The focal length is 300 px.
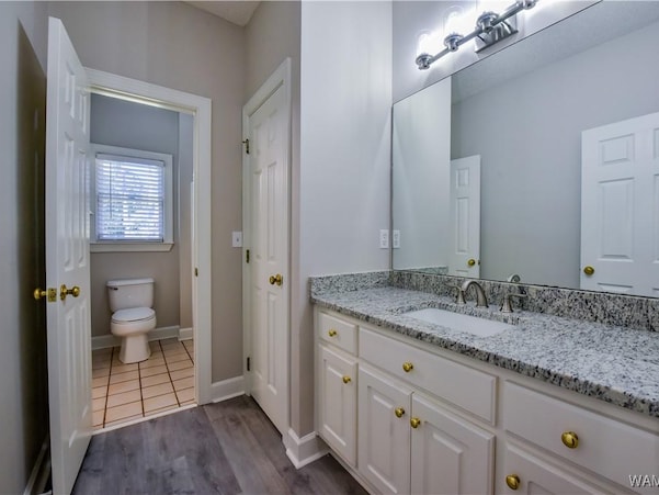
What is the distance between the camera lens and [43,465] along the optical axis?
1429mm

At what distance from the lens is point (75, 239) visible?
4.63 ft

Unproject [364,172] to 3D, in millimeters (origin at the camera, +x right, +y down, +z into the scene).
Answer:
(205, -432, 1734)

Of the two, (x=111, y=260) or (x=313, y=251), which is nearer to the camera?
(x=313, y=251)

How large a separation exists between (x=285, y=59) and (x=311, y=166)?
0.62m

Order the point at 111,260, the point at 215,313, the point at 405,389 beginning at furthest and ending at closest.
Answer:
the point at 111,260 → the point at 215,313 → the point at 405,389

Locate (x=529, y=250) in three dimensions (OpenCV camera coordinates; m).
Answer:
(0.87, 0.01, 1.29)

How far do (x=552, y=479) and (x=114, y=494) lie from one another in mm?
1702

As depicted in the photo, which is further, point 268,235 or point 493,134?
point 268,235

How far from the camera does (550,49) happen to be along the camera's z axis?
1208 millimetres

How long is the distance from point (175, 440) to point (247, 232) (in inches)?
51.6

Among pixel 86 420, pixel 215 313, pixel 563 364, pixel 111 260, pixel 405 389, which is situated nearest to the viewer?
pixel 563 364

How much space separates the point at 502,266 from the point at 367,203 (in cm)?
77

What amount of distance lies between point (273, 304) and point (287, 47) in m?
1.41

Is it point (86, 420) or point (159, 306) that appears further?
point (159, 306)

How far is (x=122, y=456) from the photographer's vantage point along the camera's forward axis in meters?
1.57

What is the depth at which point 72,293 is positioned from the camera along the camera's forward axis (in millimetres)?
1287

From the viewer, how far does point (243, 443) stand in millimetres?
1666

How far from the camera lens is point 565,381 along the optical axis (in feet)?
2.14

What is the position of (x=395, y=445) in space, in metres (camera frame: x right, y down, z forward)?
(0.24, 0.73, 1.11)

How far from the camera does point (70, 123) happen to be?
134 cm

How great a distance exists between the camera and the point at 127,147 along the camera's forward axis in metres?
3.14

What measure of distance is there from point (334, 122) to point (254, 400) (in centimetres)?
189
